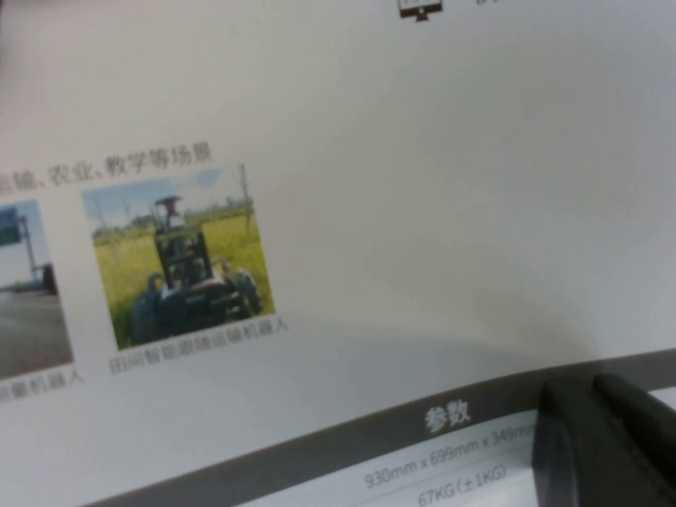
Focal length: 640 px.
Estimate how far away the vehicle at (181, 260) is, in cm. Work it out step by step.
True span: about 2.6 cm
Endpoints: (166, 197), (198, 329)
Span in pixels = sqrt((198 - 166)^2 + (329 - 197)^2) = 136 px
Depth = focal length * true span / span in pixels = 640 * 2.6 / 136 = 12.2 cm
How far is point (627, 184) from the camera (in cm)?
14.2
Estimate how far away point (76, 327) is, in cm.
11.5
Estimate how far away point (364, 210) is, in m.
0.127
